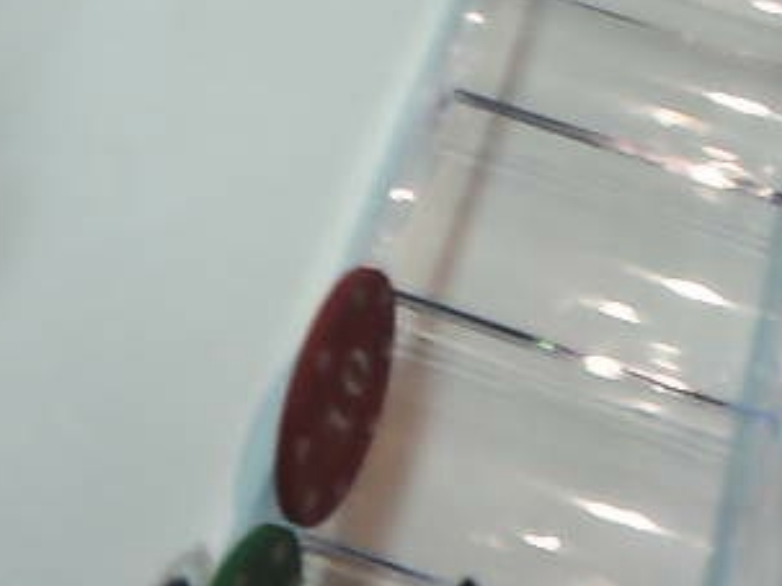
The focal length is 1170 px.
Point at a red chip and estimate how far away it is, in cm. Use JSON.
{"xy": [341, 375], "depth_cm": 16.7}
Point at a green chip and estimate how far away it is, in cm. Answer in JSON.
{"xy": [254, 582], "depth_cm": 15.1}
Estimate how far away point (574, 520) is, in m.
0.187
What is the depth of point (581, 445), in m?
0.193
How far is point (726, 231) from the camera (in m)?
0.214
